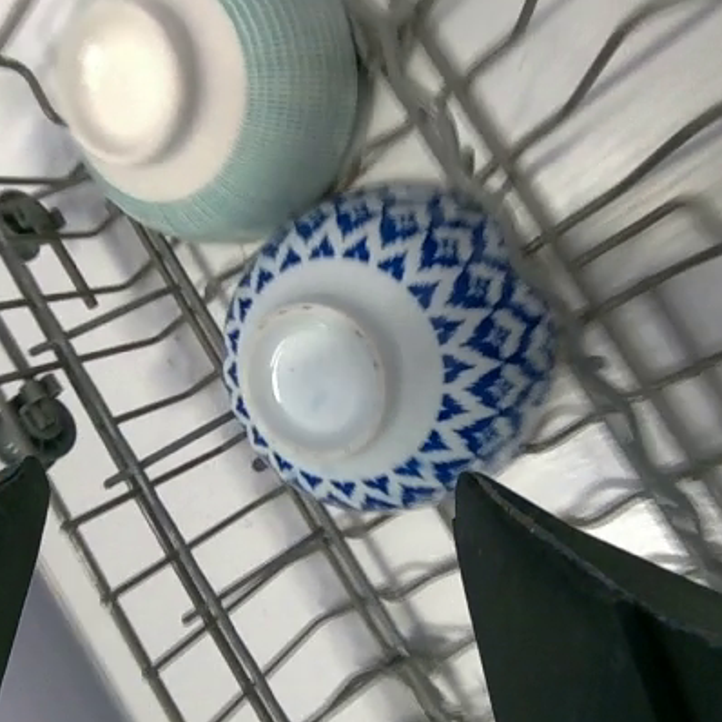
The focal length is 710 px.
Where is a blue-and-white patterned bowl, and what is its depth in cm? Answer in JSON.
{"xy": [390, 363], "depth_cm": 20.1}
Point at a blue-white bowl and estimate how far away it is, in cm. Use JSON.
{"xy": [204, 91], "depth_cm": 21.0}
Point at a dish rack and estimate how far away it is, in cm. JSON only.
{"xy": [652, 122], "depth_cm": 20.9}
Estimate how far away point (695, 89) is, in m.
0.202
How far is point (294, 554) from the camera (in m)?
0.317
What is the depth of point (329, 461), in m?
0.222
